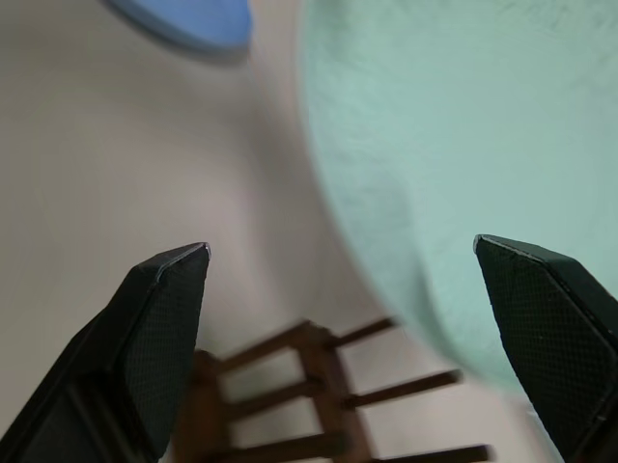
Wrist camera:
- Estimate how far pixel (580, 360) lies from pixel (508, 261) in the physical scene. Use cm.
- 2.8 cm
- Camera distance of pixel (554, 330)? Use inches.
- 2.8 in
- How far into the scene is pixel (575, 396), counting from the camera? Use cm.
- 6.6 cm
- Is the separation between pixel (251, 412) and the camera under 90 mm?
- no
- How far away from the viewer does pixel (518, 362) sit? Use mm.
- 84 mm
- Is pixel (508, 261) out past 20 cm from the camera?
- no
